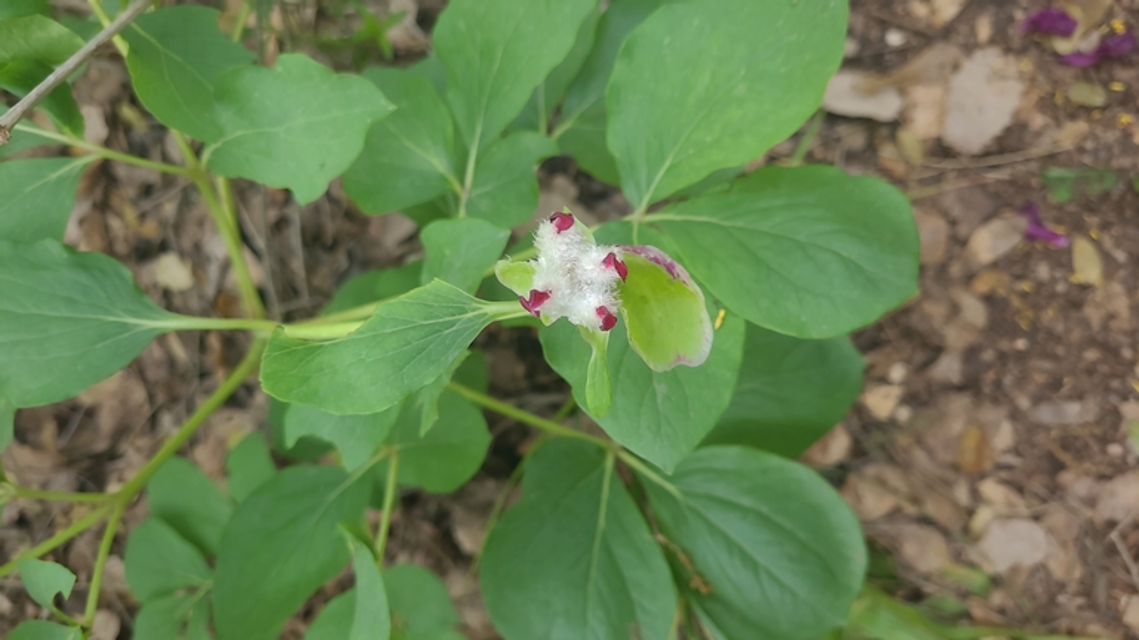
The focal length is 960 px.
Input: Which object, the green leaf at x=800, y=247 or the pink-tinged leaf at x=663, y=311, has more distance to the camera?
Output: The green leaf is the more distant one.
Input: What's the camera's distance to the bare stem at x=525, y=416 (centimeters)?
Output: Approximately 40.9cm.
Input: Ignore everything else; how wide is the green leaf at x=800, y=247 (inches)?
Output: About 2.2in, judging by the image.
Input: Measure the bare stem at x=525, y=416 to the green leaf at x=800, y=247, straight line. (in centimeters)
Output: Somewhere around 14.3cm.
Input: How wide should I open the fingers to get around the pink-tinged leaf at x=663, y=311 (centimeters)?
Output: I'd put it at 2.4cm.
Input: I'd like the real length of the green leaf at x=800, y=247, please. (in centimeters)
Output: That's around 9.2cm.
